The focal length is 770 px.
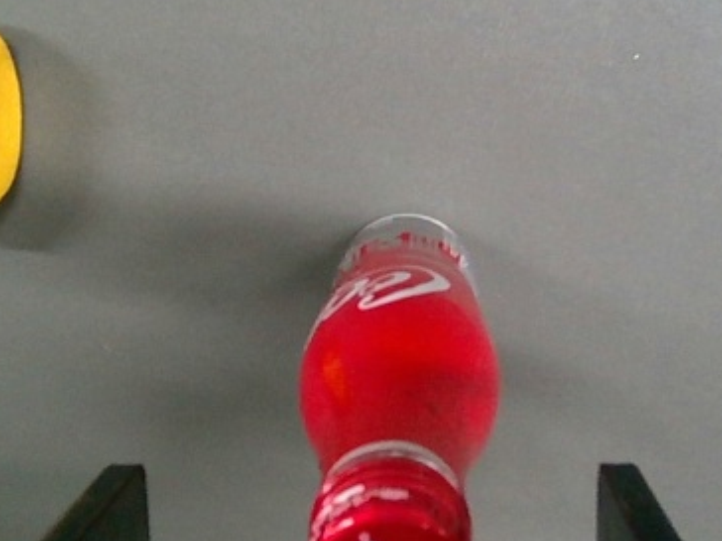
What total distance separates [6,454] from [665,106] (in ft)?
0.965

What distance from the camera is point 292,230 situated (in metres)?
0.294

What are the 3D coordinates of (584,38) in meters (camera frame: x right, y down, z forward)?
(0.082, -0.085, 0.270)

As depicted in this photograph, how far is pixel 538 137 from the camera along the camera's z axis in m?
0.280

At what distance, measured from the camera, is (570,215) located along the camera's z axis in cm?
28.7

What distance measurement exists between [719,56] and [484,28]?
0.287ft

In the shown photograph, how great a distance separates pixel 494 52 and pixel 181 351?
16.7 cm

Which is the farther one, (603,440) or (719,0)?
(603,440)

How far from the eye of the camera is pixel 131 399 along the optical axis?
12.40 inches

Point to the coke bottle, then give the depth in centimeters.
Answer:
(393, 434), 14.1 centimeters

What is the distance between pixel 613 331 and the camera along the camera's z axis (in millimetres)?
297

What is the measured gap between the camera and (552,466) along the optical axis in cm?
31.3

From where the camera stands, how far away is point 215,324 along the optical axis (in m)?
0.305

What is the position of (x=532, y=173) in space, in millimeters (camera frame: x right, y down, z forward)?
(65, -37, 283)

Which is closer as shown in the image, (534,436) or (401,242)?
(401,242)

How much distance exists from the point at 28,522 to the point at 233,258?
0.143 meters

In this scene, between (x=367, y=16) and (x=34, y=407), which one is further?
(x=34, y=407)

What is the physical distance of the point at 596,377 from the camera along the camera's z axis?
302mm
